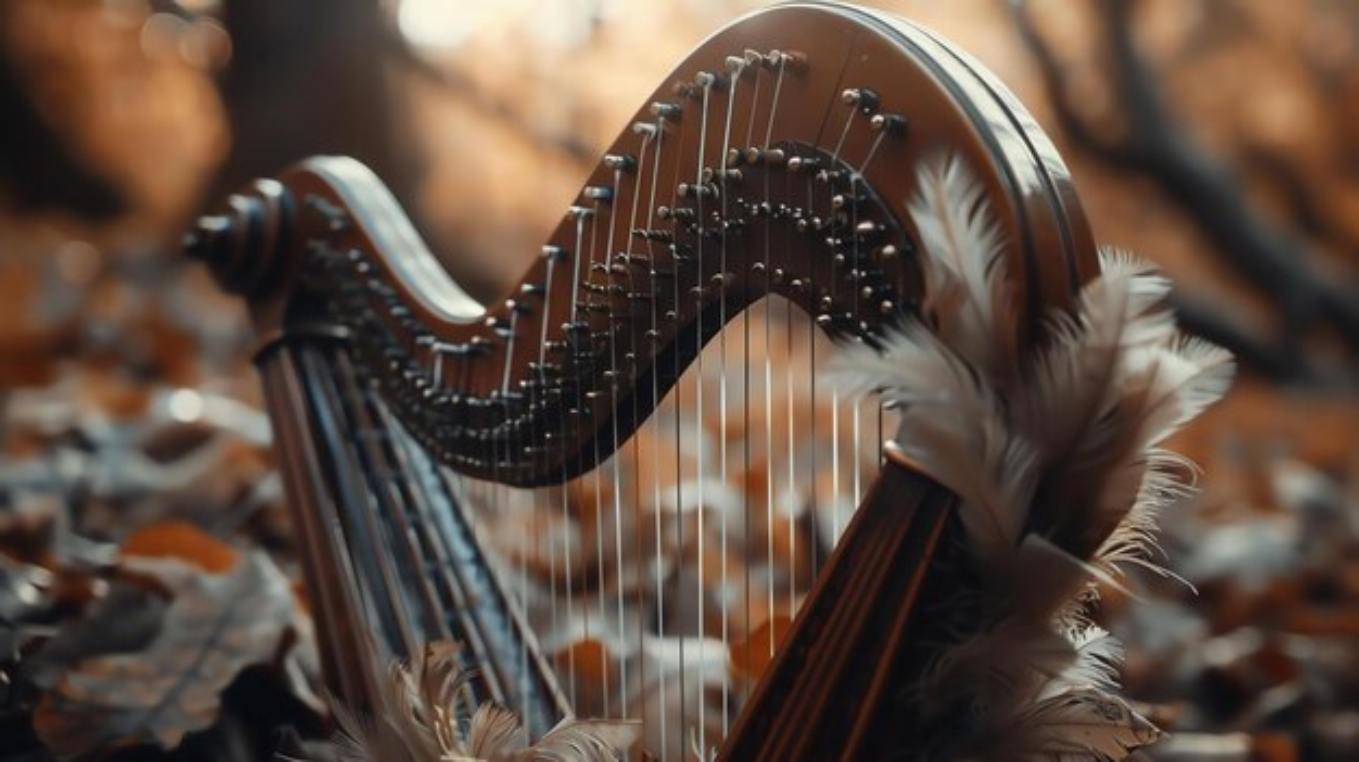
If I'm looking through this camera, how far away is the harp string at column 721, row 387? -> 1.34m
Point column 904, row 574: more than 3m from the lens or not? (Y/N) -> N
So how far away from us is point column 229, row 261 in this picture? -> 1.91m
